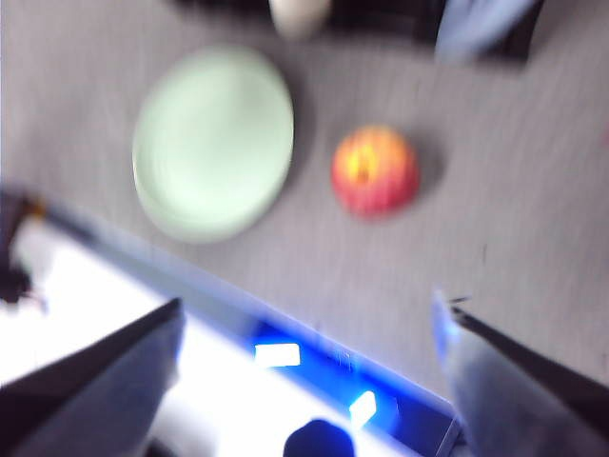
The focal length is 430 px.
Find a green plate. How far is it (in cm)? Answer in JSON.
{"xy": [214, 137], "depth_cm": 47.9}
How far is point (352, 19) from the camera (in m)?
0.421
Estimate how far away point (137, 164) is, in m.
0.485
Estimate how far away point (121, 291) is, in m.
0.499
